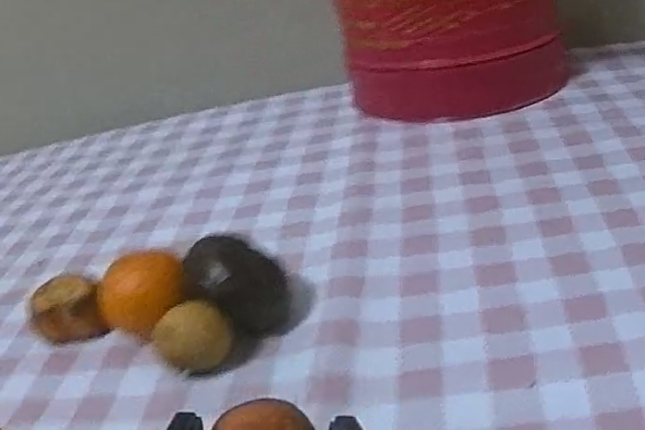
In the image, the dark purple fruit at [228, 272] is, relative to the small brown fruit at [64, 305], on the right.
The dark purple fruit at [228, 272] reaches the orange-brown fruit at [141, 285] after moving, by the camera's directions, 3 cm to the left, 1 cm down and 1 cm forward.
